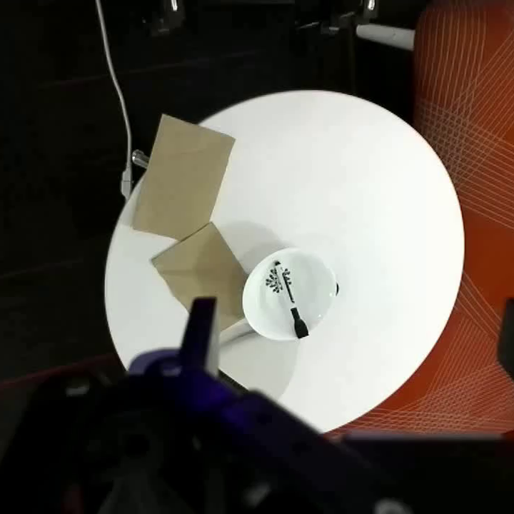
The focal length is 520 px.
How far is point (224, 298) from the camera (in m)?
0.810
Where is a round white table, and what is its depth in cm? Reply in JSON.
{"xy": [368, 178], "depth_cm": 82.1}
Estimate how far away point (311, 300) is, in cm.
81.1
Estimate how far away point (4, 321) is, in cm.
142.9
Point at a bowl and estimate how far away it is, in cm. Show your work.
Position in the image: (262, 308)
Edge pixels: (257, 332), (317, 257)
Size in the image = √((317 − 257)² + (332 − 257)²) = 96 px
Physical size ≈ 14.4 cm
Depth = focal length × physical size / size in the image = 520 × 14.4 / 96 = 78.0 cm
